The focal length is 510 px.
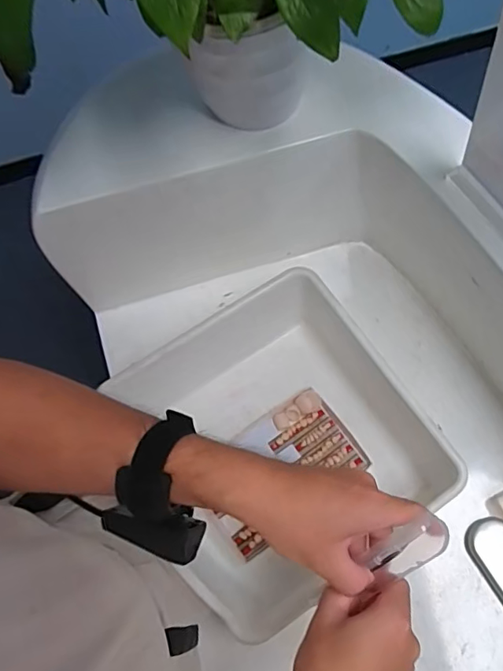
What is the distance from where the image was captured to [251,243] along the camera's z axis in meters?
0.743

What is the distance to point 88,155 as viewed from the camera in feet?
2.166

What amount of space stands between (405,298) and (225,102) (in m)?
0.331

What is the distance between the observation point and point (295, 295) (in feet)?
2.357

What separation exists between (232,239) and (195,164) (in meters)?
0.123

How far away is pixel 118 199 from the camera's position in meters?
0.641

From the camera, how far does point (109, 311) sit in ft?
2.661

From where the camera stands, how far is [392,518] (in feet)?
1.111

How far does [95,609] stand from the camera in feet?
1.147

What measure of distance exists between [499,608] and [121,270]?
2.142ft

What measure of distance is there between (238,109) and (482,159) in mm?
262

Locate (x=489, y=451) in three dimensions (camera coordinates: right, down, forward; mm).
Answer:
(324, 159, 612)

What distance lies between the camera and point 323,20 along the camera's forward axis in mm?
415

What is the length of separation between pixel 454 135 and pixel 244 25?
25.7cm

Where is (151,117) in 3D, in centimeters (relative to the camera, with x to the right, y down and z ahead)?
(-9.1, -23.1, 66.0)

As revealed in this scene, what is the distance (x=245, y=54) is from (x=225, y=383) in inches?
14.80

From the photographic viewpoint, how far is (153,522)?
0.383 meters

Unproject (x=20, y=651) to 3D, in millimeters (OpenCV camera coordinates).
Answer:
(-110, 163, 267)
